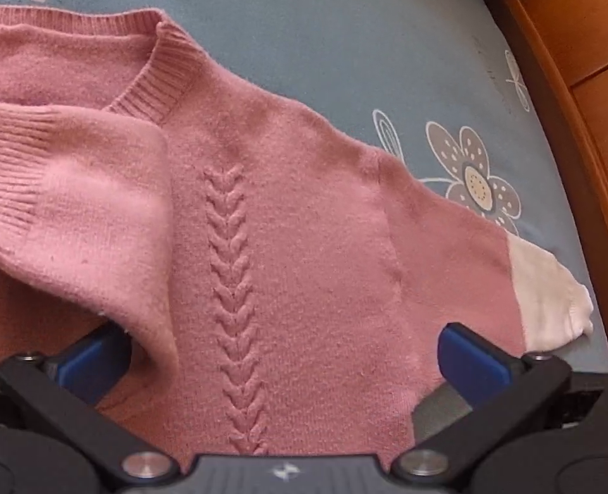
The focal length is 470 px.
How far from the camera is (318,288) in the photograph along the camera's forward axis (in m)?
0.241

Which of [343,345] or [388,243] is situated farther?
[388,243]

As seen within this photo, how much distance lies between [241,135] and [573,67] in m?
0.671

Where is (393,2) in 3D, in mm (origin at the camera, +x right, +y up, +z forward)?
(100, 264, 458)

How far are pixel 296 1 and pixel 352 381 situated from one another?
0.280 m

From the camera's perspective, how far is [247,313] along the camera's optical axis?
0.210 m

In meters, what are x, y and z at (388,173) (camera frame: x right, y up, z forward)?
(0.057, 0.048, 0.308)

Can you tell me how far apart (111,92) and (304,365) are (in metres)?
0.161

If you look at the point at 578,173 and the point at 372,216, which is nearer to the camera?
the point at 372,216

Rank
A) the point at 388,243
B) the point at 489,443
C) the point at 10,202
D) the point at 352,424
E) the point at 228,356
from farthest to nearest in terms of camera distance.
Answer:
the point at 388,243 > the point at 352,424 > the point at 228,356 > the point at 10,202 > the point at 489,443

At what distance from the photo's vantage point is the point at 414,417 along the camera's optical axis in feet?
0.878

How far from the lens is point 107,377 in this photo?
11.8cm

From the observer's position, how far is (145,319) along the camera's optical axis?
5.12 inches

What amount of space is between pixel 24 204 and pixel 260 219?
124 mm

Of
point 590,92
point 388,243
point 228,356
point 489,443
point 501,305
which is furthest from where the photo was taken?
point 590,92

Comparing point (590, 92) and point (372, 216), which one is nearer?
point (372, 216)

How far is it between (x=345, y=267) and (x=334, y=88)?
142mm

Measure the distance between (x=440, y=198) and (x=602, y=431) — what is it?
1.016 feet

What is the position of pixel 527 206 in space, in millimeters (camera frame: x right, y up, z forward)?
(262, 44, 506)

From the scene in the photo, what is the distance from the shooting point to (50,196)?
0.130 m

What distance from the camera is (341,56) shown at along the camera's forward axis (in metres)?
0.348

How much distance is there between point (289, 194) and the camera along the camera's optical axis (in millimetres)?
248

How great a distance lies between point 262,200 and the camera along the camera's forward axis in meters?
0.235
